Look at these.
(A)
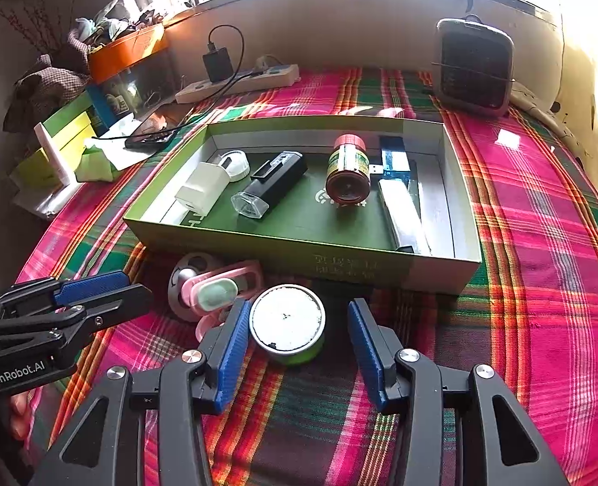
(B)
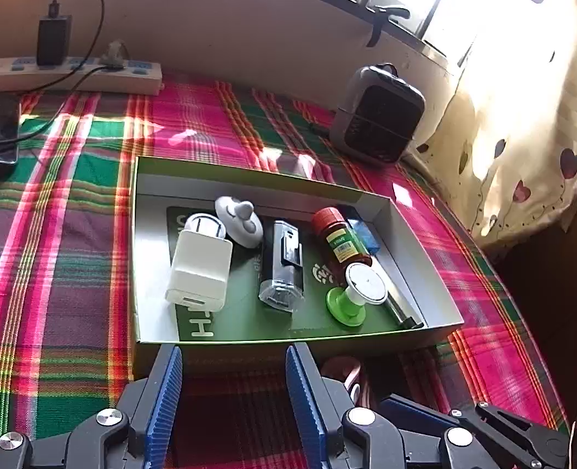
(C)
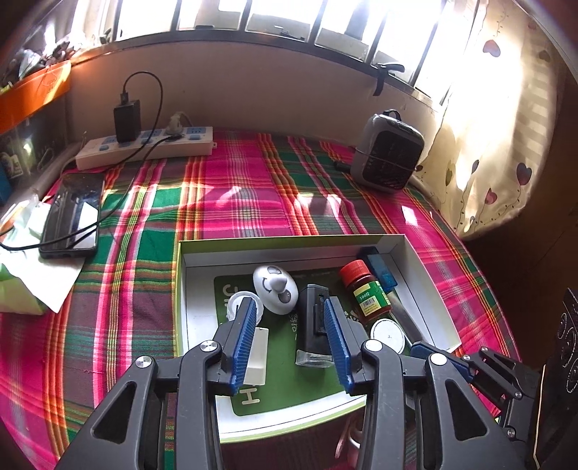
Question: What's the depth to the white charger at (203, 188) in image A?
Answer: 19.9 cm

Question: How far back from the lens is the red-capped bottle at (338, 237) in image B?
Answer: 25.6 cm

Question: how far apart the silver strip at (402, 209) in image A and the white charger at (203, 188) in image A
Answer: 15.2 cm

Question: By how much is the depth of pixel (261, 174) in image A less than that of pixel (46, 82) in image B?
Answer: 10.6 cm

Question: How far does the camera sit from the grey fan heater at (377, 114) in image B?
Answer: 43.4 cm

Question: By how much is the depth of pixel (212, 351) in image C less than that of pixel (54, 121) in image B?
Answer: 19.5 cm

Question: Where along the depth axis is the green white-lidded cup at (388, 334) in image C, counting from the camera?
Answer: 15.5 cm

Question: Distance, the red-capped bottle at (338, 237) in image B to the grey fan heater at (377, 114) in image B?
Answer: 25.9 cm

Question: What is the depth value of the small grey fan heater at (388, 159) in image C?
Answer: 32.8 cm

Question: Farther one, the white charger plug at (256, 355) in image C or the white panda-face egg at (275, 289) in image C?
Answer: the white panda-face egg

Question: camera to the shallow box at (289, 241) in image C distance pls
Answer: 19.8 cm

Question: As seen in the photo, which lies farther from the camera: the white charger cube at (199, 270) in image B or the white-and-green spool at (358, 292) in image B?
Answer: the white-and-green spool

